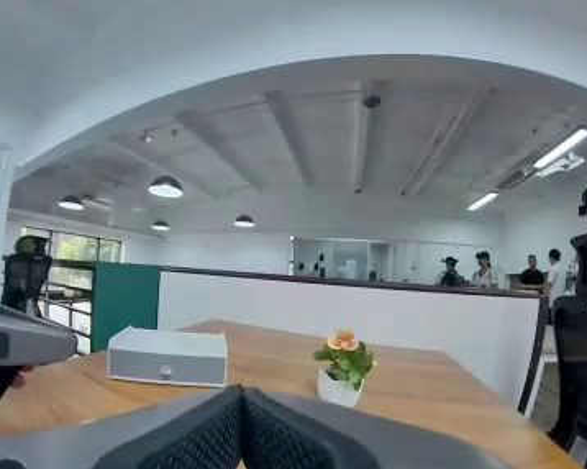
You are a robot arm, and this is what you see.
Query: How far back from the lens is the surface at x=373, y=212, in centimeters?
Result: 610.6 cm
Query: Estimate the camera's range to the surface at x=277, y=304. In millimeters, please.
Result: 1065 mm
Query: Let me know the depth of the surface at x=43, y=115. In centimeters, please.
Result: 198.0 cm
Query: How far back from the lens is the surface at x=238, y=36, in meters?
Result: 1.468 m
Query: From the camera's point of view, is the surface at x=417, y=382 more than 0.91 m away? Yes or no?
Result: no
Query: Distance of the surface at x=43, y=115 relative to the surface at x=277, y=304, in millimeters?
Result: 3558 mm
